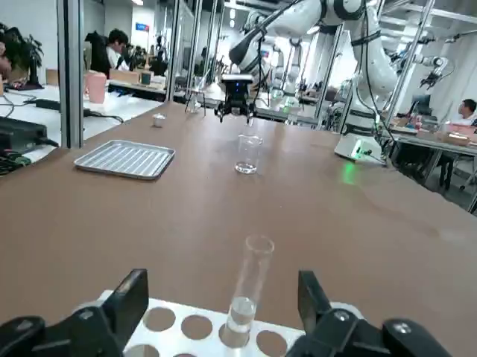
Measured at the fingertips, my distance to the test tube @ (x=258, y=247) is 1.3 inches.
